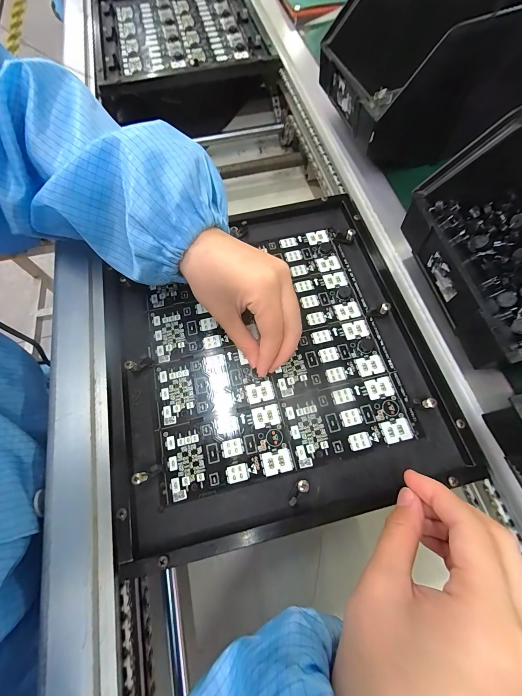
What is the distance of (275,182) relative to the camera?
1.649 feet

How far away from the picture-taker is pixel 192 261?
0.201 meters

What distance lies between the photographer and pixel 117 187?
198 millimetres

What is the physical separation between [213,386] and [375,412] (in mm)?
137

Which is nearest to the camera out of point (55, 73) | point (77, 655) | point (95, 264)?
point (77, 655)

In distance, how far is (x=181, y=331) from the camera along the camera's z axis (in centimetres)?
26.3

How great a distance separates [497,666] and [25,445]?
0.290 m

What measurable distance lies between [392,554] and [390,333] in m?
0.177

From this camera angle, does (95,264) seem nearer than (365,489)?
No

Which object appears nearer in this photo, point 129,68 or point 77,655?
point 77,655

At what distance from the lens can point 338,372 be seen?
0.246m

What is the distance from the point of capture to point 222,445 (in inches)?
8.86

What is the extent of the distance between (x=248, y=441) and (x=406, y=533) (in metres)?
0.118

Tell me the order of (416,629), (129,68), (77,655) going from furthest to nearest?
(129,68) > (77,655) > (416,629)

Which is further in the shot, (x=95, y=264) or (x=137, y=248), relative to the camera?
(x=95, y=264)

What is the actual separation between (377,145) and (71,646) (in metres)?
0.463

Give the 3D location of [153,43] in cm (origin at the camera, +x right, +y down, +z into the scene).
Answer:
(-18.0, -50.9, 47.3)

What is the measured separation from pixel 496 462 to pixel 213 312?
240 millimetres

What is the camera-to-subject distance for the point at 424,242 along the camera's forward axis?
0.227m

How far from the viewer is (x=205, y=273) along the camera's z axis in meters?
0.199

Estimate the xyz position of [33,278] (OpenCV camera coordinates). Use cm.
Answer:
(-89.4, -27.1, 111.1)

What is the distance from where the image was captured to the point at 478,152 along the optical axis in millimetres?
199

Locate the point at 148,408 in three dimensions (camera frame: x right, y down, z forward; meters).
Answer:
(-0.095, 0.051, 0.238)
